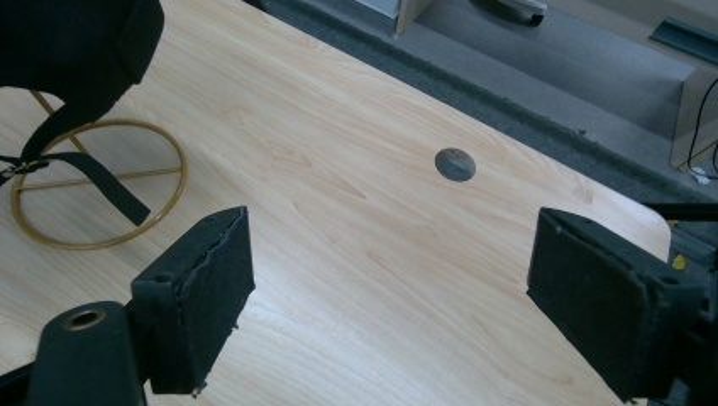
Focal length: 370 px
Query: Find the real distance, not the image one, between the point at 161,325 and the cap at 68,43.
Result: 22.7 cm
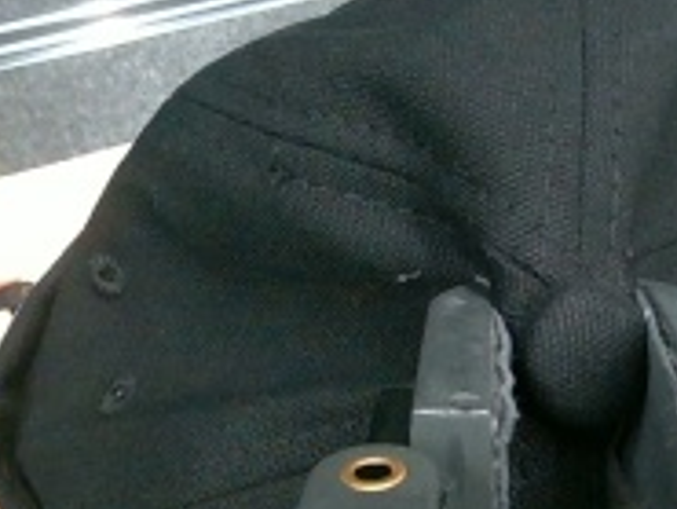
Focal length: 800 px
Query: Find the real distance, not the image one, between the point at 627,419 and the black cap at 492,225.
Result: 3.1 cm
